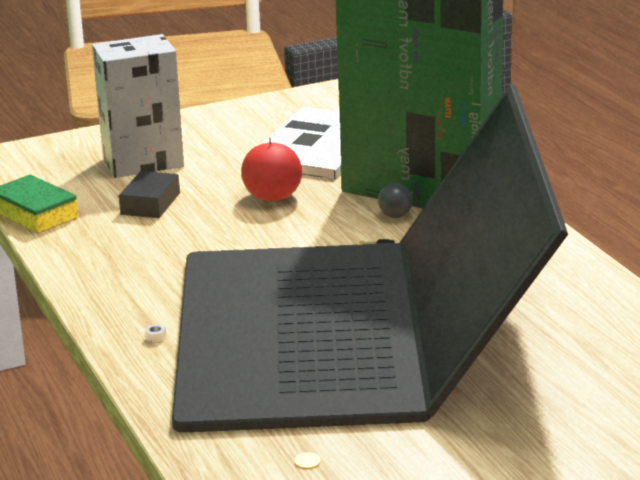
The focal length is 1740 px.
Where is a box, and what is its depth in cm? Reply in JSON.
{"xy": [138, 105], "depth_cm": 209.6}
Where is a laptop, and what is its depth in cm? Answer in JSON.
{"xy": [370, 302], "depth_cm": 179.4}
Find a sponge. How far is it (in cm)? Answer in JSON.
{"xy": [37, 203], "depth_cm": 199.8}
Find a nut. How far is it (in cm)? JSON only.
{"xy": [155, 333], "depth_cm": 175.4}
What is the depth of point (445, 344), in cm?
163.9
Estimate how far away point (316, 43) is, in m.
3.99
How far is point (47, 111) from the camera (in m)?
4.62
